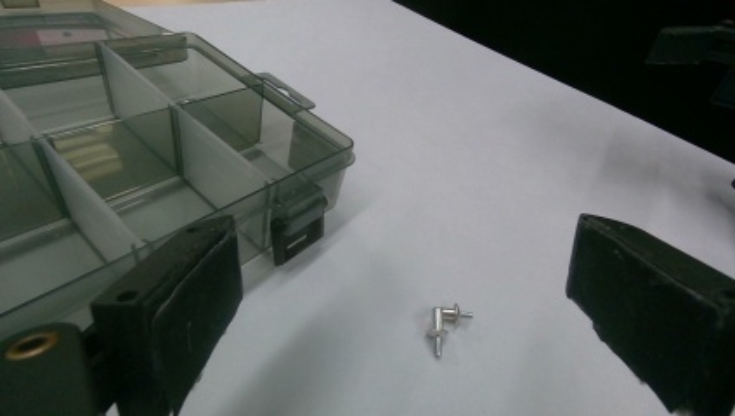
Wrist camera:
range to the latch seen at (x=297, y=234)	15.6 centimetres
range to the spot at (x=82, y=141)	13.9 centimetres
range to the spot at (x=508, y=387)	15.1 centimetres
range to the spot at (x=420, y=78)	35.1 centimetres
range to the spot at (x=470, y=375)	15.0 centimetres
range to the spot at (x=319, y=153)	18.4 centimetres
